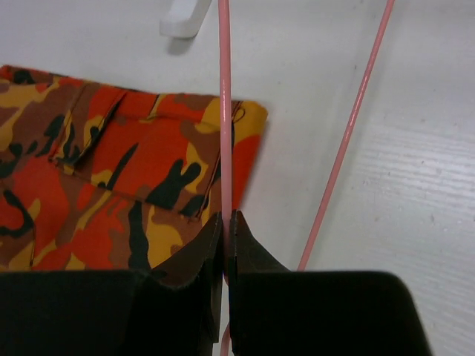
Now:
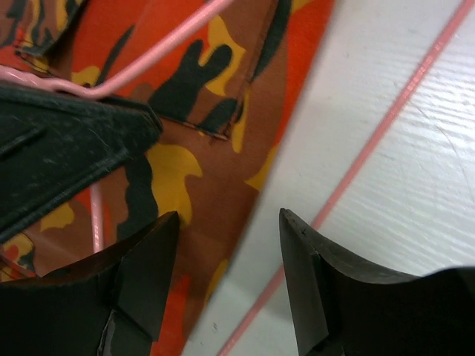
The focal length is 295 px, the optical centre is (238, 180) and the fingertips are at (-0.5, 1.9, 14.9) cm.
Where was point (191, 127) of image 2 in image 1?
[175, 213]
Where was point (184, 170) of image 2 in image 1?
[170, 242]
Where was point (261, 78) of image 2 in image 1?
[217, 182]
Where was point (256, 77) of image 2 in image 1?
[214, 182]
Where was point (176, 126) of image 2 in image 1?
[166, 212]
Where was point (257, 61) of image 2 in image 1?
[215, 173]
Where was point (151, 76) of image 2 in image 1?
[149, 180]
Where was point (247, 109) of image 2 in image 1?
[210, 201]
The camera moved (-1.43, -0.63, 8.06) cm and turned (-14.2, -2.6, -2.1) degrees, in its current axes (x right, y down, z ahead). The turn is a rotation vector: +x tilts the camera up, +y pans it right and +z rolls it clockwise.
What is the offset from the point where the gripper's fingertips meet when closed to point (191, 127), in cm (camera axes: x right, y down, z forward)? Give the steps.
Same point in image 1: (175, 213)
Lens distortion: small, but the shift is too small to rely on once the turn is undone
Depth by eye: about 14.3 cm
Right of the camera = (x - centre x) * depth / focal length = (191 - 238) * 14.3 / 295 = -2.3 cm
Down from the camera = (y - centre y) * depth / focal length = (127 - 180) * 14.3 / 295 = -2.6 cm
From the fingertips = (right, down, depth) - fingertips = (-2.3, -2.6, 14.3) - (-0.5, 1.9, 14.9) = (-1.8, -4.5, -0.6) cm
Would closing now pinch that exact spot? no
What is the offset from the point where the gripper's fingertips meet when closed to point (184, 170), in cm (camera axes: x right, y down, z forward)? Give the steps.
Same point in image 1: (170, 242)
Lens distortion: small
Without the rotation = (170, 242) rotated by (14.2, 2.6, 2.1) degrees = (184, 166)
Shift in y = 166 - 170 = -4 px, too small to triangulate
Depth by eye: about 14.9 cm
Right of the camera = (x - centre x) * depth / focal length = (184 - 238) * 14.9 / 295 = -2.7 cm
Down from the camera = (y - centre y) * depth / focal length = (170 - 180) * 14.9 / 295 = -0.5 cm
From the fingertips = (right, down, depth) - fingertips = (-2.7, -0.5, 14.9) - (-0.5, 1.9, 14.9) = (-2.2, -2.4, 0.0) cm
Would closing now pinch that exact spot? no
